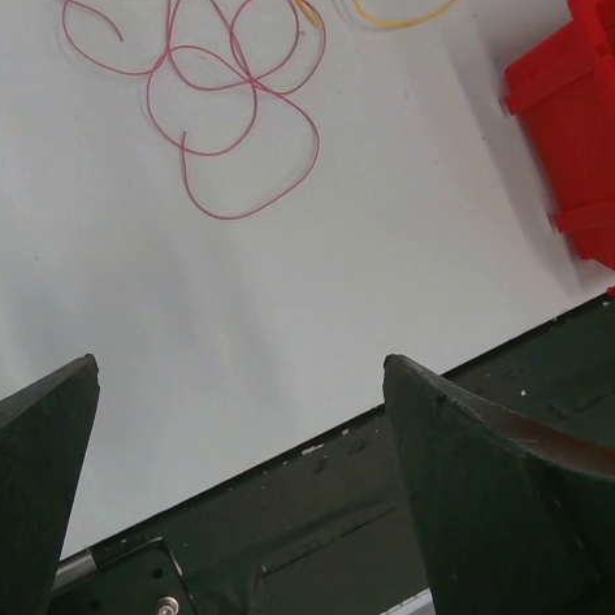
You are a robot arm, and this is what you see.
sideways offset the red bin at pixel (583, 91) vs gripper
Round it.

Approximately 0.20 metres right.

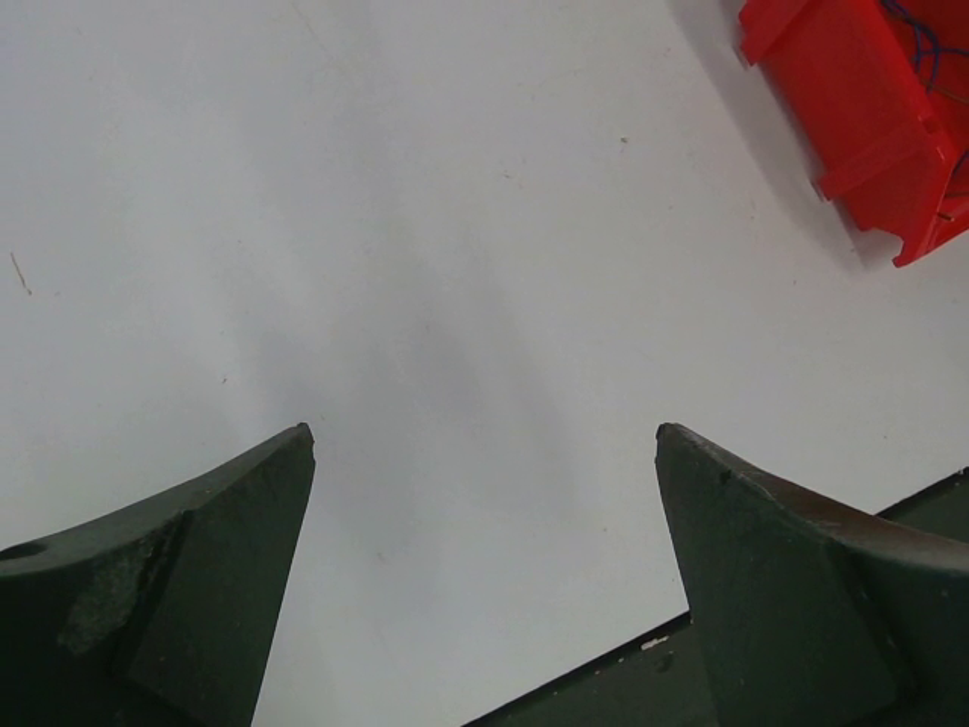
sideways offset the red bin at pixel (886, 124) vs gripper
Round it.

Approximately 0.19 metres right.

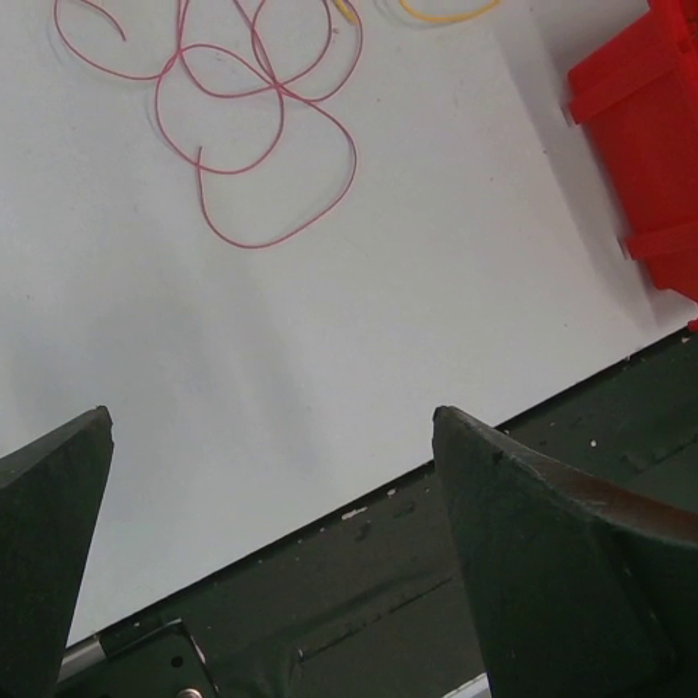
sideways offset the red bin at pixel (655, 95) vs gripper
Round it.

Approximately 0.20 metres right.

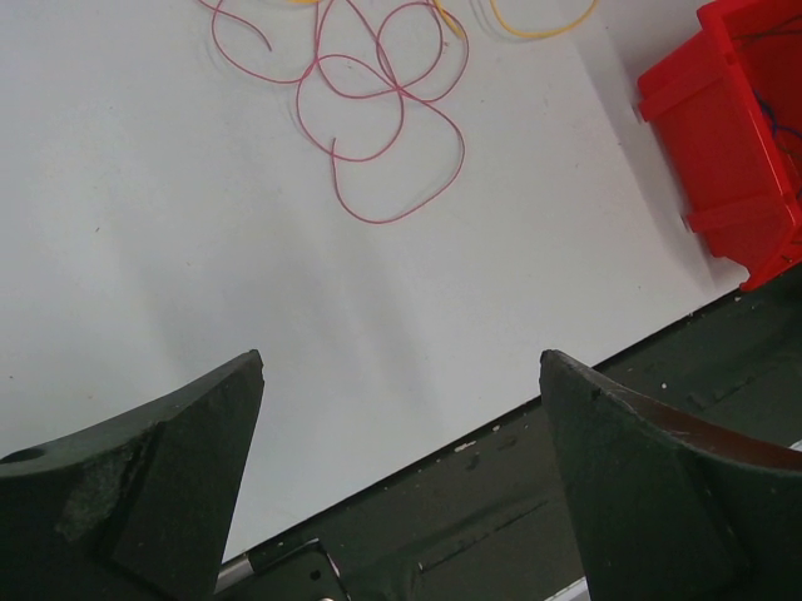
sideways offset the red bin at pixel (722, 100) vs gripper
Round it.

Approximately 0.20 metres right.

